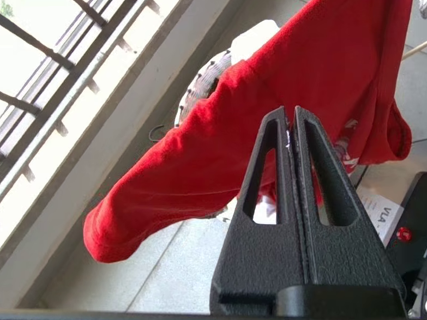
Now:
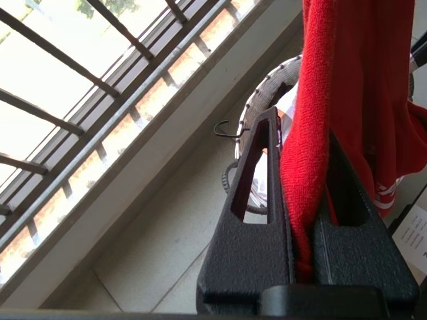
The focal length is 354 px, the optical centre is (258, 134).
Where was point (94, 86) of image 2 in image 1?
[9, 106]
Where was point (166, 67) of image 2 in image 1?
[90, 75]
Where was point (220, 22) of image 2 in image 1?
[143, 20]
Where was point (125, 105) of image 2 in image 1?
[49, 121]
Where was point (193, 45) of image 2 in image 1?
[117, 48]
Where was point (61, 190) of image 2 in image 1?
out of view
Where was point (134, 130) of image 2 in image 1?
[64, 146]
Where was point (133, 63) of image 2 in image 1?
[52, 75]
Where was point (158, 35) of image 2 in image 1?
[76, 42]
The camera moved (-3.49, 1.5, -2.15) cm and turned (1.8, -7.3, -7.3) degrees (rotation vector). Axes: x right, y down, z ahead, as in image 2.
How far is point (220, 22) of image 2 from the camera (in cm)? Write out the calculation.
Match in image 1: (143, 20)
Lens distortion: small
Corrected for the turn = (143, 20) rotated by (-1.8, 7.3, 7.3) degrees = (206, 25)
Disparity in x = 206 - 220 = -14 px
Pixels from centre = 206 - 258 = -52 px
Depth = (focal length * move right - pixels from centre * move ahead) / disparity = (354 * (-3.49) - (-52) * (-2.15)) / (-14) = (-1235.46 - 111.8) / (-14) = -1347.26 / (-14) = 96.2 cm
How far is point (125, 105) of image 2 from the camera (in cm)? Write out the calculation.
Match in image 1: (49, 121)
Lens distortion: small
Corrected for the turn = (49, 121) rotated by (-1.8, 7.3, 7.3) degrees = (108, 111)
Disparity in x = 108 - 125 = -17 px
Pixels from centre = 108 - 258 = -150 px
Depth = (focal length * move right - pixels from centre * move ahead) / disparity = (354 * (-3.49) - (-150) * (-2.15)) / (-17) = (-1235.46 - 322.5) / (-17) = -1557.96 / (-17) = 91.6 cm
